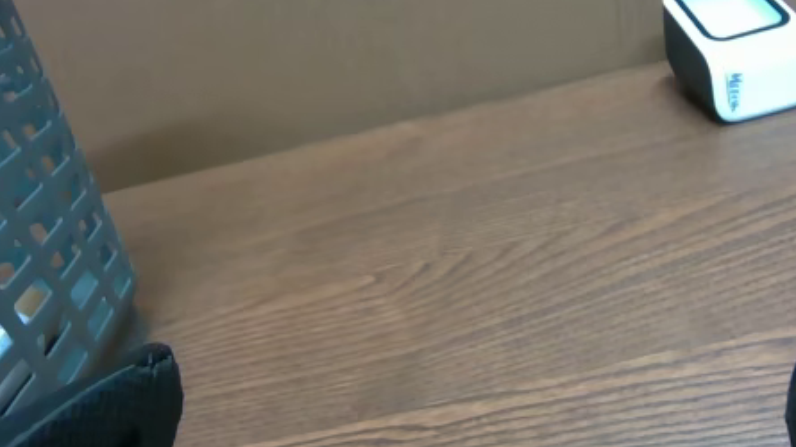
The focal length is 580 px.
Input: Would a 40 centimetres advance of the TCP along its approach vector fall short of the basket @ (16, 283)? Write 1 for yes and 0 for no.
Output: 0
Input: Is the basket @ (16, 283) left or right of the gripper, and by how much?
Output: 22.7 centimetres to the left
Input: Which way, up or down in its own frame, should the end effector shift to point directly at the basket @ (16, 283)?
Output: down
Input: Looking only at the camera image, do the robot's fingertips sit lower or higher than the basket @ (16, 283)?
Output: lower
